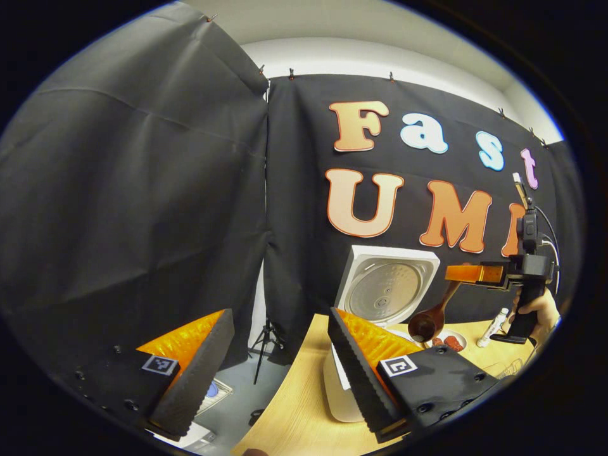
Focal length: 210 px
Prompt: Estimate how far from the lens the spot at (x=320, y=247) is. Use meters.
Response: Estimated at 0.964 m.

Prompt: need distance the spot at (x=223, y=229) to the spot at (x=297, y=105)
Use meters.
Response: I get 0.839 m.

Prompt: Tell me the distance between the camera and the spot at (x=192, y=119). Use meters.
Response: About 0.417 m from the camera.

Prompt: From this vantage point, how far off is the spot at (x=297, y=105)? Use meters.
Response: I'd estimate 0.909 m.

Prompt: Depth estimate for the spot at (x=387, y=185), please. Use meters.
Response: I'd say 0.807 m.

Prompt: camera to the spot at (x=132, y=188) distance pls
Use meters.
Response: Looks like 0.283 m.

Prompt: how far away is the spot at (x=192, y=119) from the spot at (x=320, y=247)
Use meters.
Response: About 0.801 m apart.

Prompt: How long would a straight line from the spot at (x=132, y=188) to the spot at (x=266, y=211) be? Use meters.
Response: Roughly 0.704 m.

